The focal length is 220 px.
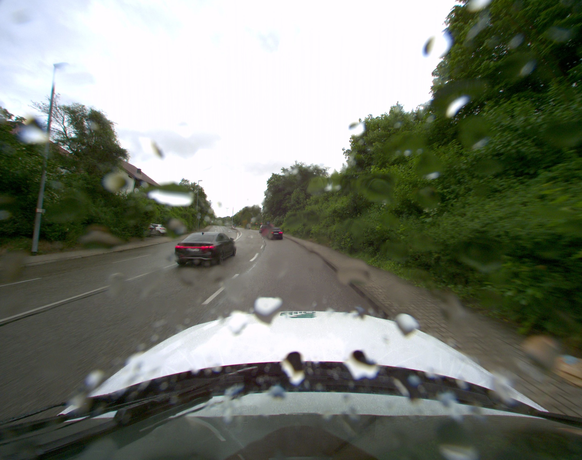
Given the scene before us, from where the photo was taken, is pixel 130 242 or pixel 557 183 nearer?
pixel 557 183

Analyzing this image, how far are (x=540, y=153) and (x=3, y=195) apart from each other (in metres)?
20.0

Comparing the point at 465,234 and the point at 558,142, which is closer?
the point at 465,234

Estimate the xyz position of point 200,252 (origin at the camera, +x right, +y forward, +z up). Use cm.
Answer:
(-348, 799, -86)

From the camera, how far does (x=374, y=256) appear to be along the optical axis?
8897 millimetres

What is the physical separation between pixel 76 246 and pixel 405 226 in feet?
62.1

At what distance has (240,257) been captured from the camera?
11.4m

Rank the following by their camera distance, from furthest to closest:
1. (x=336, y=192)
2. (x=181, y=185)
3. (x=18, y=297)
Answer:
(x=181, y=185) > (x=336, y=192) > (x=18, y=297)

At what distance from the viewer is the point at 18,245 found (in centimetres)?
1090

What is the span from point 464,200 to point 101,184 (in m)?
22.6

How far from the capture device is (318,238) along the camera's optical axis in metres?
20.6

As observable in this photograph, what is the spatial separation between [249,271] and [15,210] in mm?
12840

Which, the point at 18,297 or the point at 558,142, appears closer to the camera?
the point at 558,142

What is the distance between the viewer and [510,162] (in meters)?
5.37

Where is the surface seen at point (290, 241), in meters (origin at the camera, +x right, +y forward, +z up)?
(-0.46, 23.60, -1.35)

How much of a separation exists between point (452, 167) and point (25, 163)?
18.8 meters

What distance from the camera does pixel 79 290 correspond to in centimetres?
562

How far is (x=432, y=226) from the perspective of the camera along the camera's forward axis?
6.09 meters

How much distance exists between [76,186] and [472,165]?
21926mm

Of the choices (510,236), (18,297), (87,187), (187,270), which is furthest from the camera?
(87,187)

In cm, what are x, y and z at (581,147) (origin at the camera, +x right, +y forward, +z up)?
(528, 402, 147)

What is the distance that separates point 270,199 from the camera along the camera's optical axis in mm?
58692

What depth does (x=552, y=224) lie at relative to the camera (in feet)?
8.70
